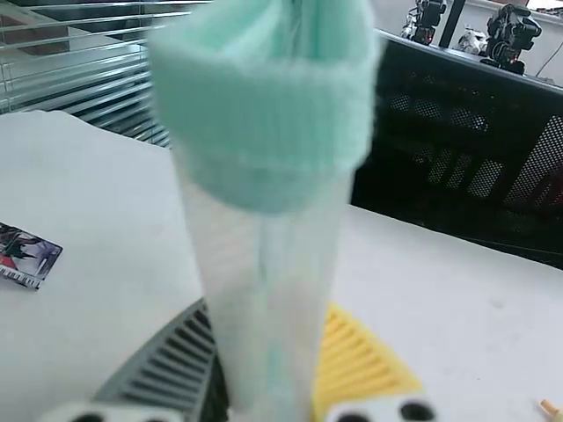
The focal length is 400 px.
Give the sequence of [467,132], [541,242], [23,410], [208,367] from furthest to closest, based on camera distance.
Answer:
[541,242], [467,132], [23,410], [208,367]

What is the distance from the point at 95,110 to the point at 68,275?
51.0 centimetres

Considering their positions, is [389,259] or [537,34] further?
[537,34]

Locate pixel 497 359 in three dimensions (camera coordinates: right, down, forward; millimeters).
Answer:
(179, 121, 330)

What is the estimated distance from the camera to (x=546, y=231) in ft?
1.924

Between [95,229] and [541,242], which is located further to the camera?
[541,242]

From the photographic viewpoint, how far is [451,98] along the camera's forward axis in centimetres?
48.8

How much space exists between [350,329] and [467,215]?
0.536m

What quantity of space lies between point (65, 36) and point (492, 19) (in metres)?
1.119

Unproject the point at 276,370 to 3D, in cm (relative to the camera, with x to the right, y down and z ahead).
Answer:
(-0.1, 4.8, 12.0)

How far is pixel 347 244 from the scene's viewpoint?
432 mm

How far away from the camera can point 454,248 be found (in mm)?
463

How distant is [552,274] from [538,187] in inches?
5.66

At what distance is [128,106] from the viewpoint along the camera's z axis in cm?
82.7

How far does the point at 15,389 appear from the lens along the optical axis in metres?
0.240

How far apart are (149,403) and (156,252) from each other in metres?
0.274

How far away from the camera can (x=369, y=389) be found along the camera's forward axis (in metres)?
0.117

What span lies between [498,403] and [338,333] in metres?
0.227

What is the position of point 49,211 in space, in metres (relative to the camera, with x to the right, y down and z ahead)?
(-0.227, -0.001, 0.391)

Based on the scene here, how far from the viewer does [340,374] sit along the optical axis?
125mm

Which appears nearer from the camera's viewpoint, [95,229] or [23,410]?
[23,410]

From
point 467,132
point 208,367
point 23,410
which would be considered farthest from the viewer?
point 467,132

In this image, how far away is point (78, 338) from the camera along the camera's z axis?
0.912 ft
